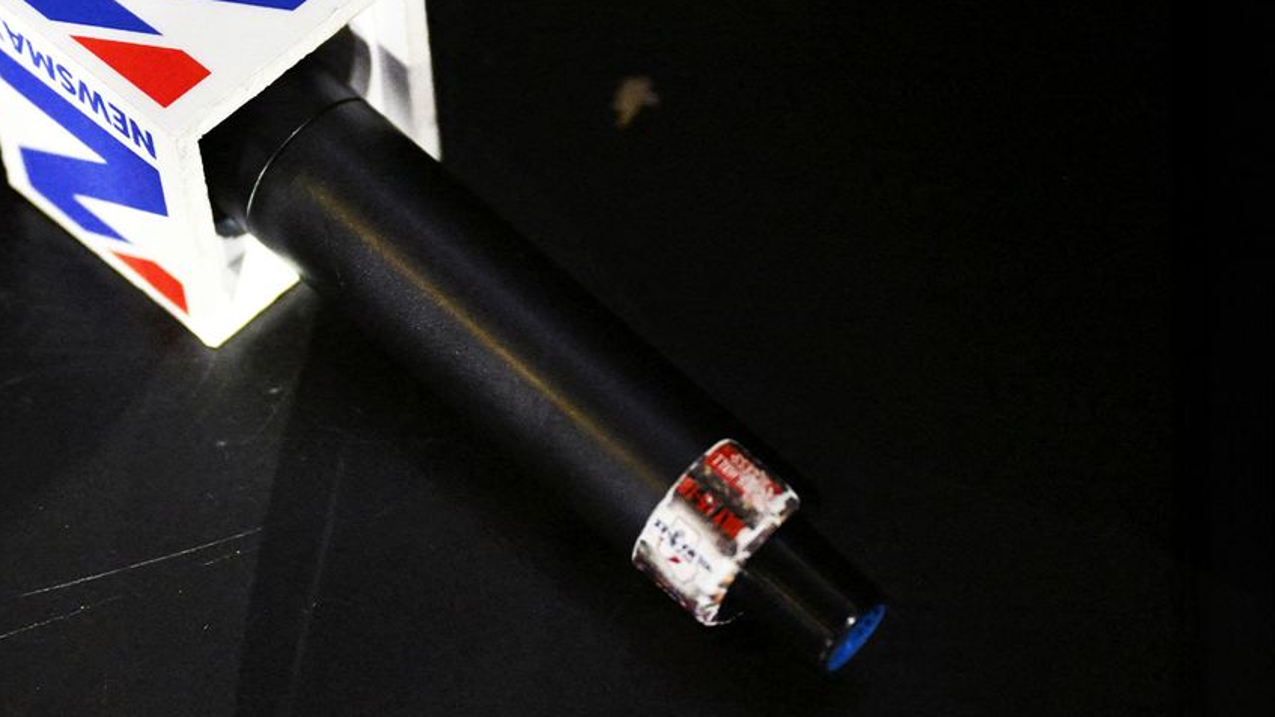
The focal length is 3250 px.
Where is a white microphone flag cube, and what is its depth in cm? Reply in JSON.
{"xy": [184, 45], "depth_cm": 58.5}
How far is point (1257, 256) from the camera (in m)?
0.662
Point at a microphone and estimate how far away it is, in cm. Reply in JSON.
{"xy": [378, 228], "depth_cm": 58.3}
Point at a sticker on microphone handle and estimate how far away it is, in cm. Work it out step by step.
Position in the image: (712, 527)
Edge pixels: (667, 592), (757, 463)
Size in pixels = √((757 − 667)² + (592 − 463)²) = 157 px
True size ≈ 2.7 cm
Distance = focal length × true size / size in pixels = 3250 × 2.7 / 157 = 55.9 cm
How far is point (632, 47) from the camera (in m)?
0.654
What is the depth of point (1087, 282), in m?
0.618
